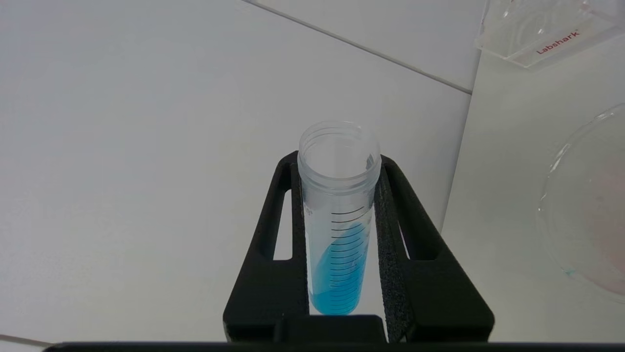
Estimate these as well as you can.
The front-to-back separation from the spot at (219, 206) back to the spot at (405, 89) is 6.3 centimetres.
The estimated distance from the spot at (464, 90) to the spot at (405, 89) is 9.1 centimetres.
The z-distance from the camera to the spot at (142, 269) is 31.4 centimetres.
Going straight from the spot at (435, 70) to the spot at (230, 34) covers 26.2 centimetres.
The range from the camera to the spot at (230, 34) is 35.0 centimetres.
